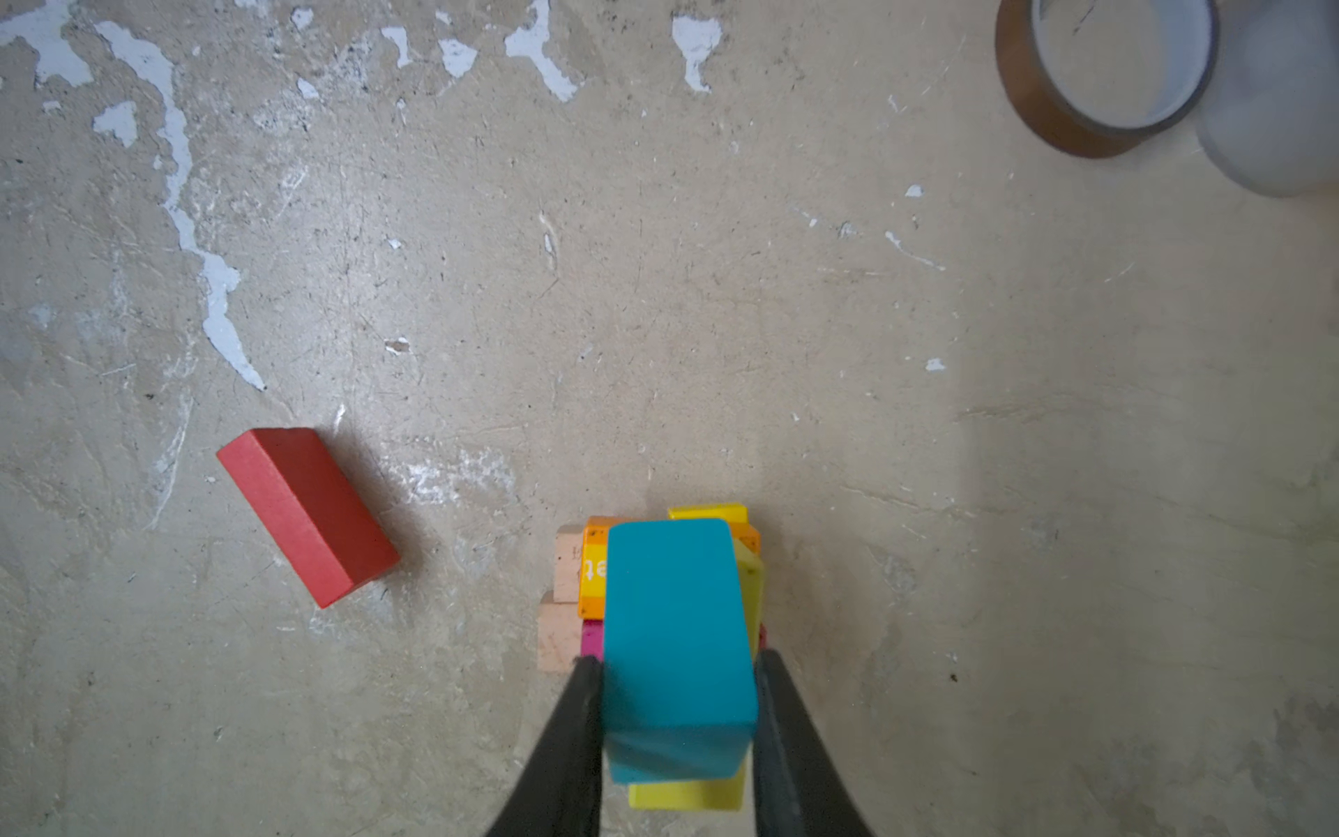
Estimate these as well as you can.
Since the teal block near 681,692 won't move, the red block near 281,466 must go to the right in the image to meet it.
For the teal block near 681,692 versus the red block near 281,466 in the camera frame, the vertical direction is down.
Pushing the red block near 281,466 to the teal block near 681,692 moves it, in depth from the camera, closer
